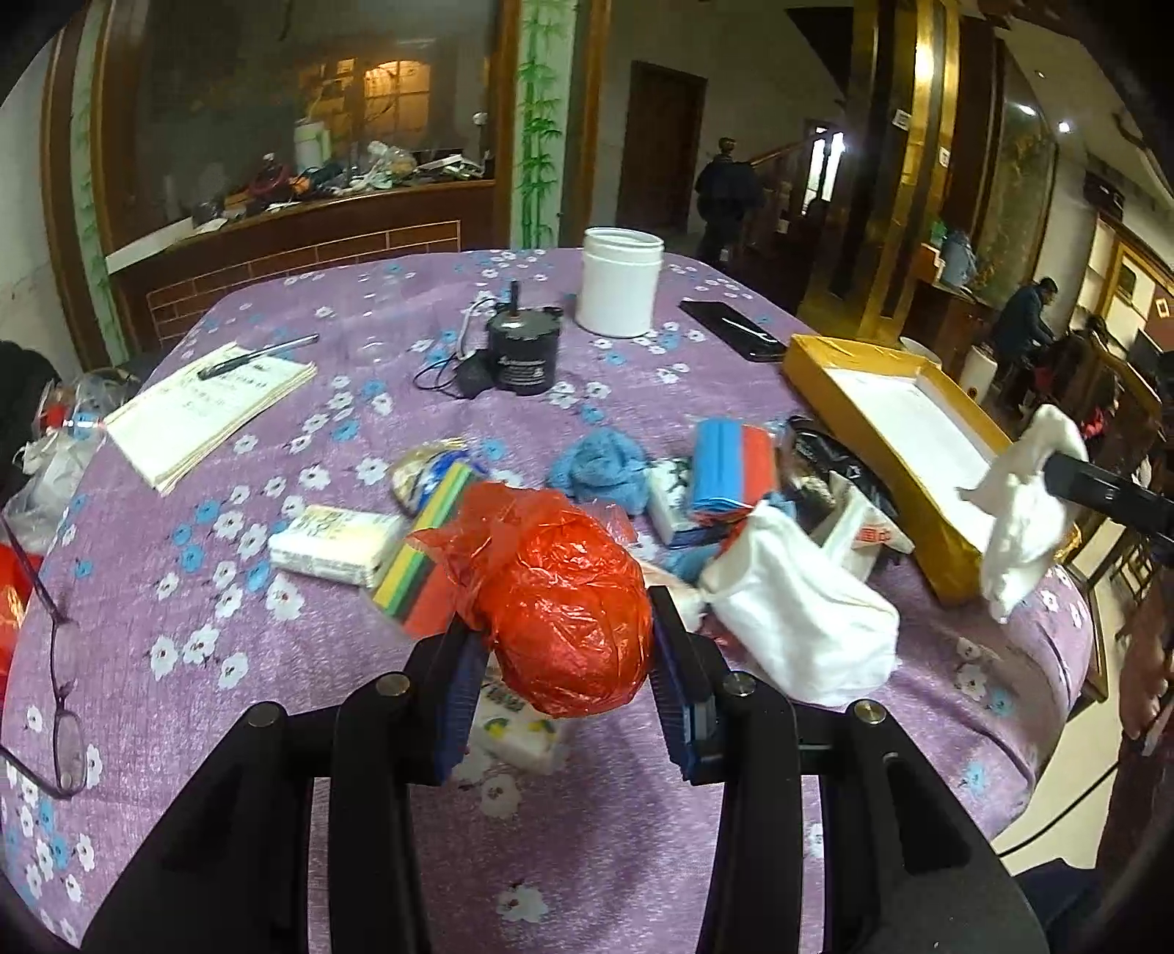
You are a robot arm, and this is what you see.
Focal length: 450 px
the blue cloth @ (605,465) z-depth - 25.1cm
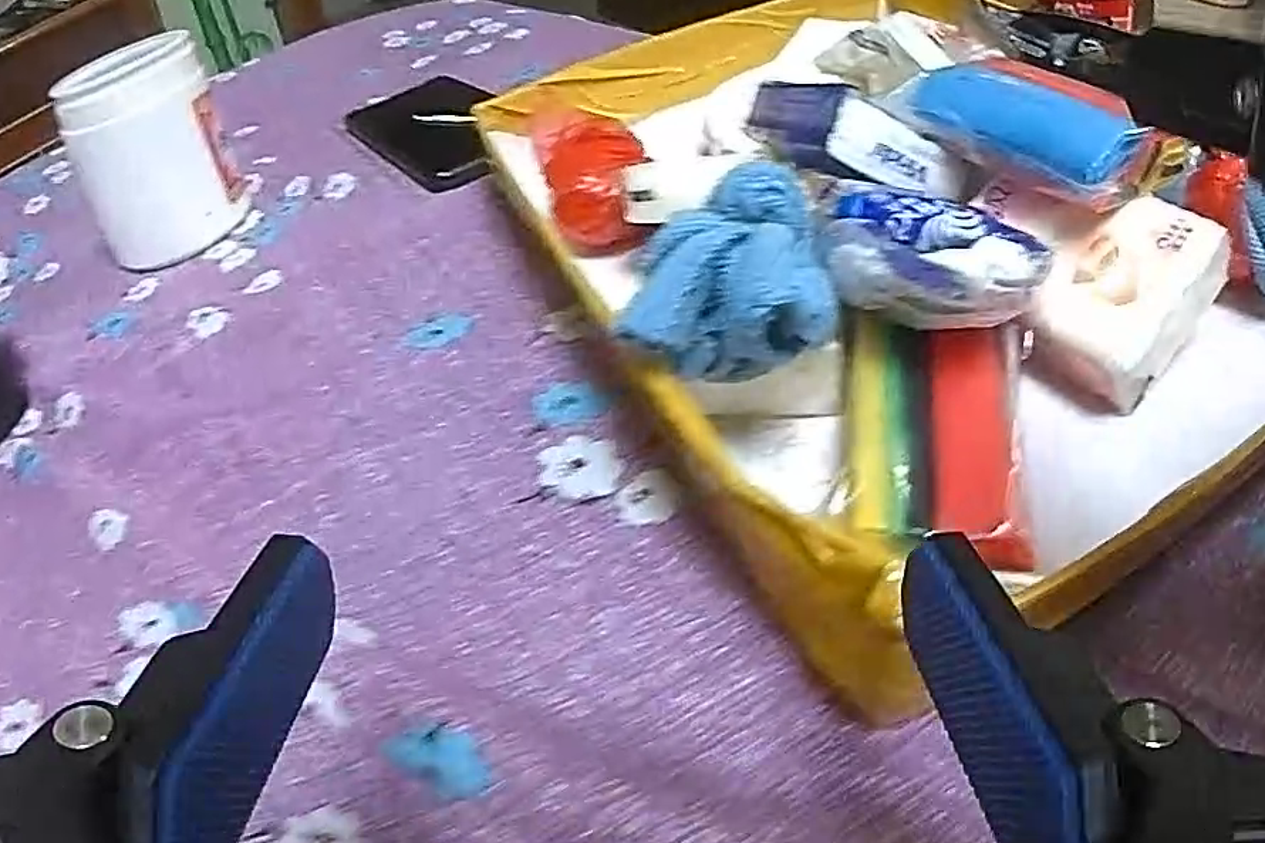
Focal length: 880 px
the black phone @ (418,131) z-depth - 48.2cm
